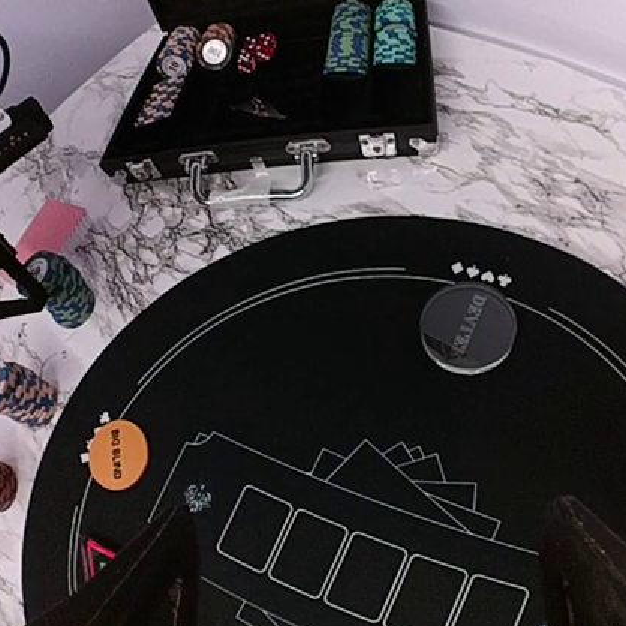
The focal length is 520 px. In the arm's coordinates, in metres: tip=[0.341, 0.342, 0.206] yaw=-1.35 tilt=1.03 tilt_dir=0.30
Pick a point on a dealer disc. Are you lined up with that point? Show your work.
Dealer disc: pixel (469, 327)
Spot straight below the gripper: (417, 554)
Error right in the picture ~ 0.038 m
Error up in the picture ~ 0.134 m
Picture right, in the arm's axes = (cos(yaw), sin(yaw)) = (cos(-1.35), sin(-1.35)) = (0.219, -0.976)
Picture up, in the arm's axes = (-sin(yaw), cos(yaw)) = (0.976, 0.219)
Move = error right * picture right + error up * picture up = 0.038 * (0.219, -0.976) + 0.134 * (0.976, 0.219) = (0.139, -0.008) m
Goal = tip + move = (0.341, 0.342) + (0.139, -0.008) = (0.480, 0.334) m
Distance to move = sqrt(0.139**2 + (-0.008)**2) = 0.139 m
Lined up (within 0.02 m)? 0.139 >= 0.02, so no
